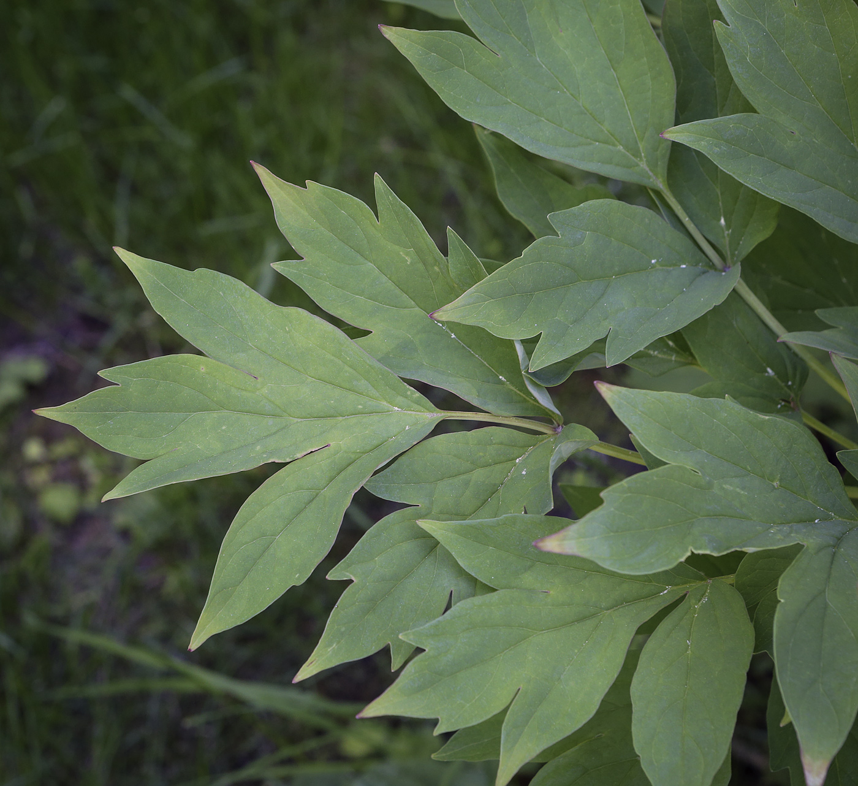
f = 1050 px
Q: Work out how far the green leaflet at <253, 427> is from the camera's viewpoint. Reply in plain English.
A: 26.3 centimeters.
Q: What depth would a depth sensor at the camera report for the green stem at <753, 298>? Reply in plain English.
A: 27.7 centimeters.
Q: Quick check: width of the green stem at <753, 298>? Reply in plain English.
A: About 0.3 centimeters, judging by the image.
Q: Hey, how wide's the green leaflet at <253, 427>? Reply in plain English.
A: Around 8.8 centimeters, I'd say.
